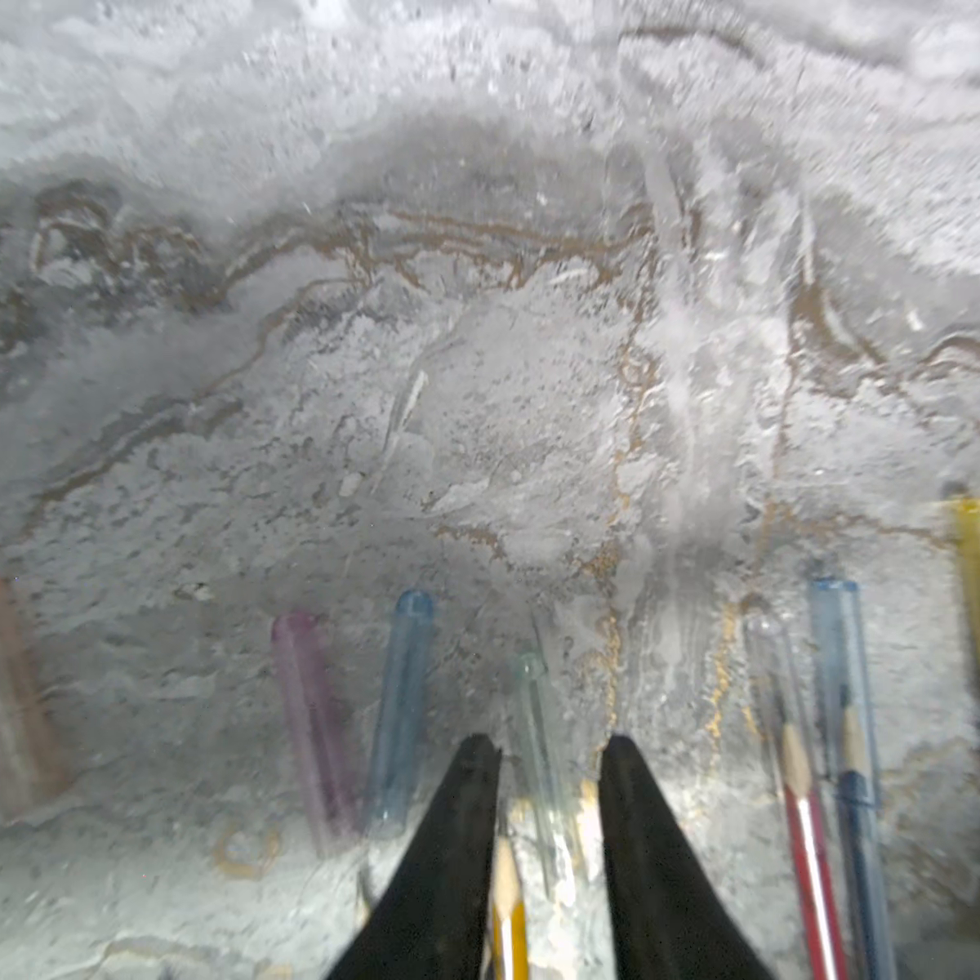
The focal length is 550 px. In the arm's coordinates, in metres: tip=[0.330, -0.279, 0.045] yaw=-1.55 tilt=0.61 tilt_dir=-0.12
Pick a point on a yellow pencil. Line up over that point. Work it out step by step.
Yellow pencil: at (507, 916)
Where the gripper would land: (540, 722)
Offset right in the image ≈ -0.008 m
Offset up in the image ≈ -0.038 m
Image right, in the arm's axes = (cos(yaw), sin(yaw)) = (cos(-1.55), sin(-1.55)) = (0.021, -1.000)
Image up, in the arm's axes = (-sin(yaw), cos(yaw)) = (1.000, 0.021)
Move = offset right × image right + offset up × image up = -0.008 × (0.021, -1.000) + (-0.038) × (1.000, 0.021) = (-0.038, 0.007) m
New position = tip + move = (0.330, -0.279) + (-0.038, 0.007) = (0.292, -0.272) m
Length of the move = √((-0.038)² + 0.007²) = 0.039 m
Already lined up (within 0.02 m)? 0.039 ≥ 0.02, so no
